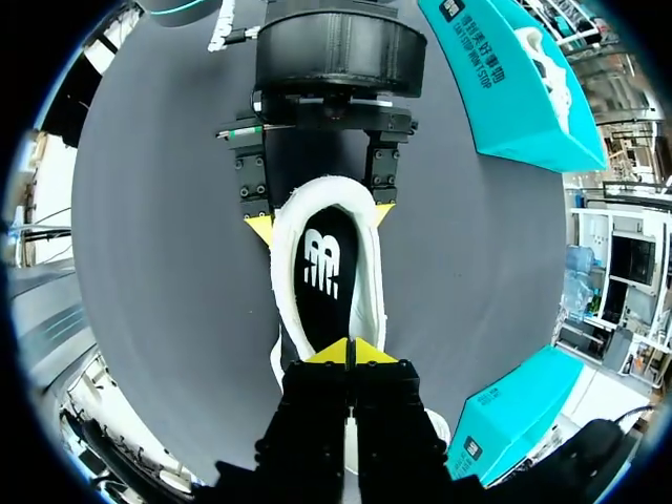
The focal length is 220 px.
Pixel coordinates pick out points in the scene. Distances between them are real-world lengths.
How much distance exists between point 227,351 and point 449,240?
0.974 feet

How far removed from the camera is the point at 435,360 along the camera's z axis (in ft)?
0.899

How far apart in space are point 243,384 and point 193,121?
0.323 meters

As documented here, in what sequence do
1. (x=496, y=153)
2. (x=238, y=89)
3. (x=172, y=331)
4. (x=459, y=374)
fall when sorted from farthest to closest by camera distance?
1. (x=459, y=374)
2. (x=496, y=153)
3. (x=172, y=331)
4. (x=238, y=89)

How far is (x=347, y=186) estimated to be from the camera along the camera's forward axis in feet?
0.326

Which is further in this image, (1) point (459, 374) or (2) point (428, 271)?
(1) point (459, 374)

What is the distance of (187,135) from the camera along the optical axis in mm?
166

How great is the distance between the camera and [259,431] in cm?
23.4

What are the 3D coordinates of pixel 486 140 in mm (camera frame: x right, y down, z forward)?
(175, -155, 220)

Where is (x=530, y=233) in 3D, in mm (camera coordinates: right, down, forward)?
(308, -43, 289)

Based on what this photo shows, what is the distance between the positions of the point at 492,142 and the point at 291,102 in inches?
9.79

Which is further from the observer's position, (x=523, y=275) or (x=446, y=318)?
(x=523, y=275)

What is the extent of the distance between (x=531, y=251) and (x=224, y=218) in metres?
0.458

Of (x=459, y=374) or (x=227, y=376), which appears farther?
(x=459, y=374)

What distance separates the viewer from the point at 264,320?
21.6 cm

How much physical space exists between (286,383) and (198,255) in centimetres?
19.3

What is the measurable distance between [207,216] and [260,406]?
24.8 cm

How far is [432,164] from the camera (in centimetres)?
23.2

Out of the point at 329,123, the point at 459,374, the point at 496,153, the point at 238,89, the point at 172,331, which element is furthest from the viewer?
the point at 459,374

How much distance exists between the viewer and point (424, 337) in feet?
0.861

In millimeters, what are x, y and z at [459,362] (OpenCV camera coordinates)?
(166, 163, 288)

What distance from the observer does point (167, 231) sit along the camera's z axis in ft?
0.583

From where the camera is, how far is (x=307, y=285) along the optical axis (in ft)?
0.596
